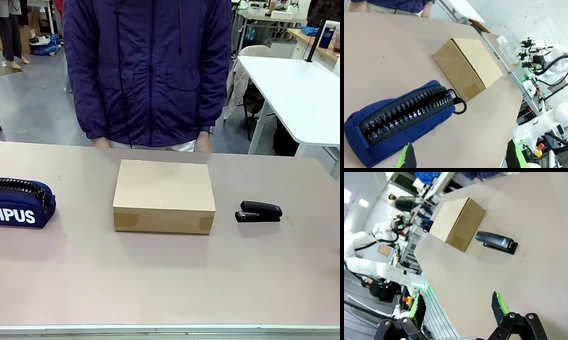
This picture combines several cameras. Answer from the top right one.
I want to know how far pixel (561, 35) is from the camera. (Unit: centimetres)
Roughly 275 cm.
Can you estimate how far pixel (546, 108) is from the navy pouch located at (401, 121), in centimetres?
Roughly 226 cm.
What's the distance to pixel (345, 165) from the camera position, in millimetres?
Roughly 195 mm.
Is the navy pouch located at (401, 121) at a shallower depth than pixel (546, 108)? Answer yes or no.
Yes.
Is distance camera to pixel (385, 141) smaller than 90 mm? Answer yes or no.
No.
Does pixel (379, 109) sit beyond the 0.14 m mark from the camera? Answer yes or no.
Yes.
